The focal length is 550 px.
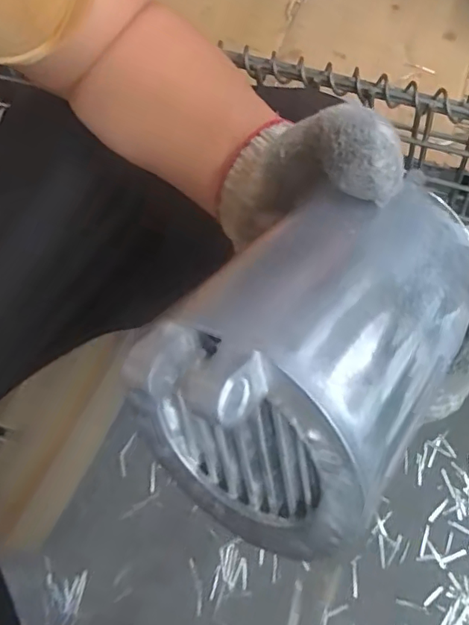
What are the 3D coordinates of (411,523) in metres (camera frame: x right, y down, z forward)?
(0.243, 0.263, 0.774)

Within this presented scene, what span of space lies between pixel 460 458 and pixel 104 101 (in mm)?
661

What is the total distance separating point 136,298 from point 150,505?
437mm

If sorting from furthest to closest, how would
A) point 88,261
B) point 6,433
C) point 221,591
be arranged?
point 221,591
point 88,261
point 6,433

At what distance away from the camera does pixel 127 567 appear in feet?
2.765

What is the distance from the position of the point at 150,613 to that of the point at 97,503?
14.7cm

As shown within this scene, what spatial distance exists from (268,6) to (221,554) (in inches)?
27.37

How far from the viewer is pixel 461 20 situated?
537 mm

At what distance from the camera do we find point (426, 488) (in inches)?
30.73

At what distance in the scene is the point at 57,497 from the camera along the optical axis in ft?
2.570

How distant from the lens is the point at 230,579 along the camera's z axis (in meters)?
0.811

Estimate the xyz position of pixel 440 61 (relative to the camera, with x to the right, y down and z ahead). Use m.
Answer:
(0.225, -0.275, 0.531)

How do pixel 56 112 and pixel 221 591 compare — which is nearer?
pixel 56 112

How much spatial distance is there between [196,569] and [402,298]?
0.729 m

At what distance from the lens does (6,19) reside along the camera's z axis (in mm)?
300

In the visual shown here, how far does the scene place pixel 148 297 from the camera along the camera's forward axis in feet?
1.657

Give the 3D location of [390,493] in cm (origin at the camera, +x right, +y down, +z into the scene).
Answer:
(22.1, 23.2, 79.6)

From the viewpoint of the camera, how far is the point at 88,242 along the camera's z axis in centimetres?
51.0

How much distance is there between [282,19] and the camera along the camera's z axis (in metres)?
0.594

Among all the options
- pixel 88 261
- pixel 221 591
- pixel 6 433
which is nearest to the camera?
pixel 6 433

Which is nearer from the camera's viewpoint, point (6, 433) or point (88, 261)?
point (6, 433)

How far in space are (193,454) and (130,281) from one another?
1.038 ft

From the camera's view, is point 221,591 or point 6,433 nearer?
point 6,433
